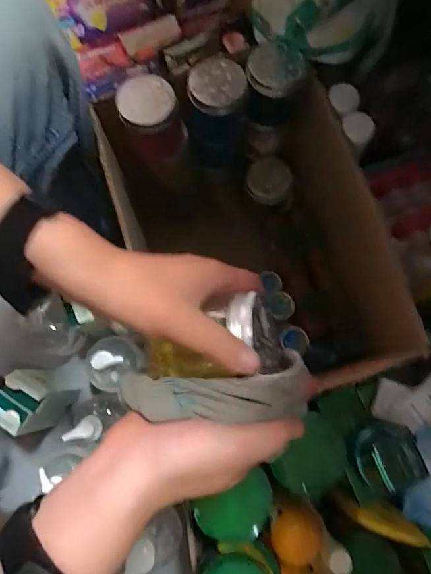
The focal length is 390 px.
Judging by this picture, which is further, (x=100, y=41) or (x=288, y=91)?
(x=100, y=41)

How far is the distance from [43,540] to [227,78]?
0.457 m

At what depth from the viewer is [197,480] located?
0.216 metres

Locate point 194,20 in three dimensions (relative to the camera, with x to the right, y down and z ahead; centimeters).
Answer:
(-3.2, -40.1, 59.1)

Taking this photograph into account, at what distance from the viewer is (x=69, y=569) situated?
0.196 m

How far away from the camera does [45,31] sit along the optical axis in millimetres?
283

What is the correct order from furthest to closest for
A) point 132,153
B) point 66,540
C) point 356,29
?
point 132,153 → point 356,29 → point 66,540

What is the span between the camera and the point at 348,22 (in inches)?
16.73

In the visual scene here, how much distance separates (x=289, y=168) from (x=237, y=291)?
35.5 cm

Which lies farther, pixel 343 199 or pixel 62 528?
pixel 343 199

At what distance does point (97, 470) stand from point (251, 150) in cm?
44.9

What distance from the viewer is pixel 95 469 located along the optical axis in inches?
8.75

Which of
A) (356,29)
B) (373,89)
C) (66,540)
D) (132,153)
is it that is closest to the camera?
(66,540)

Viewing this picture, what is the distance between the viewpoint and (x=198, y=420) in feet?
0.762

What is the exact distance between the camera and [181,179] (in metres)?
0.576

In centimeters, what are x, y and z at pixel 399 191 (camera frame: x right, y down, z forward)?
(24.4, -12.7, 52.3)

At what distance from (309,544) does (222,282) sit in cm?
30.2

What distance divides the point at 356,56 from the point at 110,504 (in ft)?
1.659

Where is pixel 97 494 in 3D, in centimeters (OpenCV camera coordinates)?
(-6.3, 11.1, 21.1)

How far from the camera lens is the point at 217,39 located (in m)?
0.546

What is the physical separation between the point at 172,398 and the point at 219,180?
41.2 centimetres

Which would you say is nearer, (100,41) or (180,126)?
(180,126)

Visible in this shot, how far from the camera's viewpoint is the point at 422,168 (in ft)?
1.684
